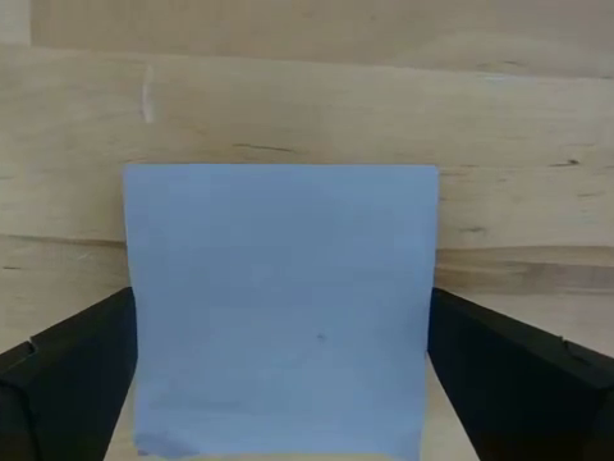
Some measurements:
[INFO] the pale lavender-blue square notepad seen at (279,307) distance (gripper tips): 0.007 meters
